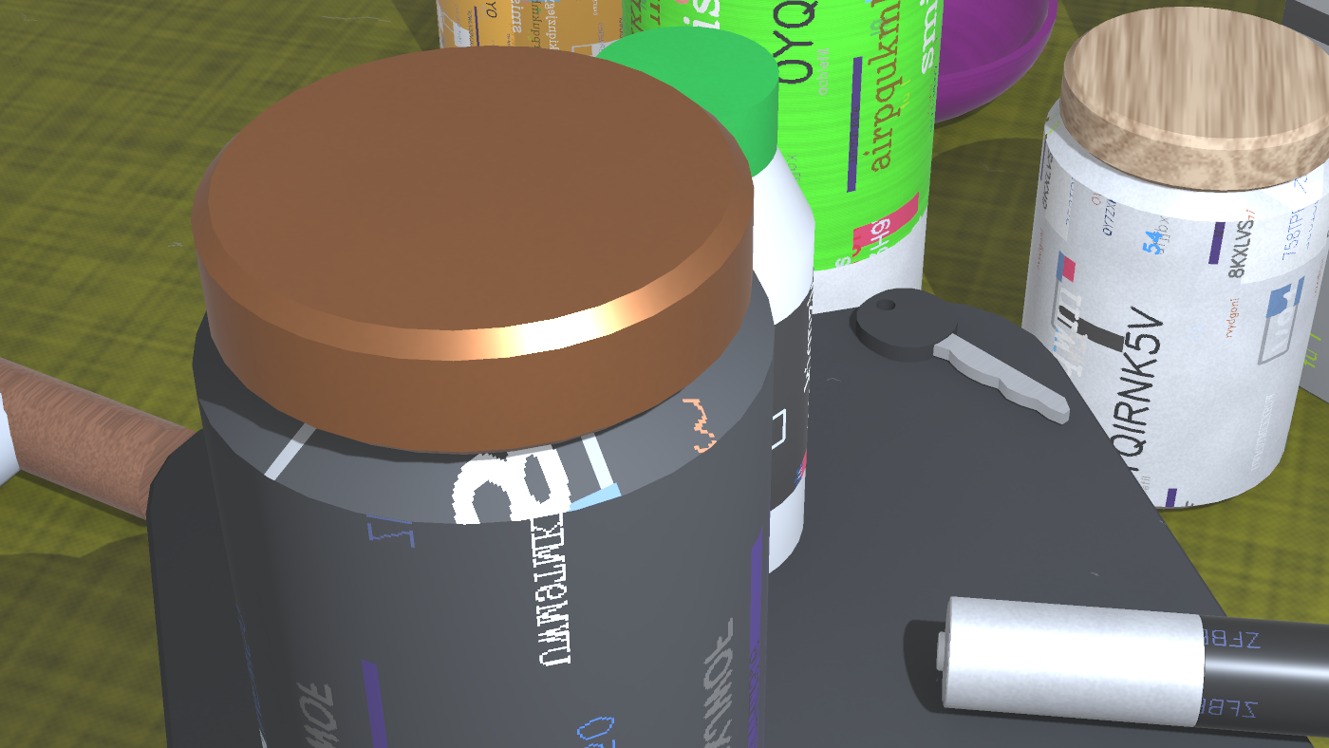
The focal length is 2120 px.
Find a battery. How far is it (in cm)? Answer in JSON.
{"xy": [1135, 666], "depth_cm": 33.8}
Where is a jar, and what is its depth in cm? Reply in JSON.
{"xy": [1185, 240], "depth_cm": 50.7}
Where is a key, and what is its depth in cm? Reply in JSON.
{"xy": [934, 334], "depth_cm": 42.8}
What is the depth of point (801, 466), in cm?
37.4
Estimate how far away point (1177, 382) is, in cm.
53.2
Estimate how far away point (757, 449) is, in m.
0.225
